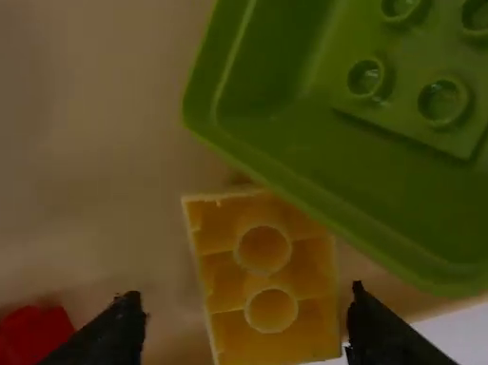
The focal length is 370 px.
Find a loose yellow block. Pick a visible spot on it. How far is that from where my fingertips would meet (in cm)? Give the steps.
Where the fingertips would meet: at (244, 313), depth ≈ 9.5 cm
Loose yellow block: at (263, 278), depth ≈ 8.9 cm
Forward = object depth - fingertip depth = 8.9 - 9.5 = -0.6 cm
Right of the fingertips ≈ 0.4 cm
Down from the fingertips ≈ -1.0 cm
Straight-line distance = √(forward² + right² + down²) = √((-0.6)² + 0.4² + (-1.0)²) = 1.2 cm
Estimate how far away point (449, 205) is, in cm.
6.1
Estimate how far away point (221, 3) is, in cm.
7.6
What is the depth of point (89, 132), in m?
0.097
